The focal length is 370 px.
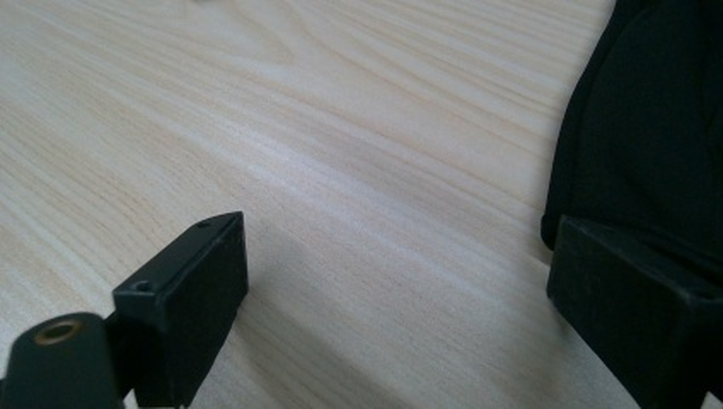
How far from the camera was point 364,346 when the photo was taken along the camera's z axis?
3.82 inches

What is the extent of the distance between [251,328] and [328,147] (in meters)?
0.062

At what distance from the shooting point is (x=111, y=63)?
146 mm

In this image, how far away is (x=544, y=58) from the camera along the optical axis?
0.147 meters

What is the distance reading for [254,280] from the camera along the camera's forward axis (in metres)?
0.106

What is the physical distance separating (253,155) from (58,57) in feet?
0.322

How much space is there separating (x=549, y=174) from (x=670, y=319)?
7.0cm

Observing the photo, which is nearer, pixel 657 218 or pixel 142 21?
pixel 657 218

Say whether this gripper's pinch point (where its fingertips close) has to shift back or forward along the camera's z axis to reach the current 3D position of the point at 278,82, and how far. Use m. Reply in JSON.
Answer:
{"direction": "forward", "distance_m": 0.028}

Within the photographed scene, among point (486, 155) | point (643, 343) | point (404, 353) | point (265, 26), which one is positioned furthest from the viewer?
point (265, 26)

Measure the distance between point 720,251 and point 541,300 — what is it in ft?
0.139

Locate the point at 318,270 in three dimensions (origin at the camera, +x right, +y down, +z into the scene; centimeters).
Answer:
(-1.2, 1.9, 10.7)

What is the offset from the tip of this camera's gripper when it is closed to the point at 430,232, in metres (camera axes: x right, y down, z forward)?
(0.012, 0.000, 0.000)

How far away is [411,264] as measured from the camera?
0.352ft

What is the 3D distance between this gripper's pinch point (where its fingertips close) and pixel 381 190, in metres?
0.015

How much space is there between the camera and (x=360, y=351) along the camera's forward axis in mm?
96

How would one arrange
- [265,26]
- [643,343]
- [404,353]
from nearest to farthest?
[643,343] → [404,353] → [265,26]

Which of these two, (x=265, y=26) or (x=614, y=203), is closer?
(x=614, y=203)

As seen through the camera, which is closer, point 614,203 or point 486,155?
point 614,203

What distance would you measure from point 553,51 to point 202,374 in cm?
16.3

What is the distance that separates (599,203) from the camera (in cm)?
9.8

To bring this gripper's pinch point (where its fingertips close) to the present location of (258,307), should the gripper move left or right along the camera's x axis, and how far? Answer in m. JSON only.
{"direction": "left", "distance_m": 0.037}

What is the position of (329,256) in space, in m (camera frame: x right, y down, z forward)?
(-0.009, 0.015, 0.109)

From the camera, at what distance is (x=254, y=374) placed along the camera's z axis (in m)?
0.094

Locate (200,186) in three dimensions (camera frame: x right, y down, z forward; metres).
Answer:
(-0.052, -0.006, 0.120)

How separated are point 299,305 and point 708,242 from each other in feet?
0.347

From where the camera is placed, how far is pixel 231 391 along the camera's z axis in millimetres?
92
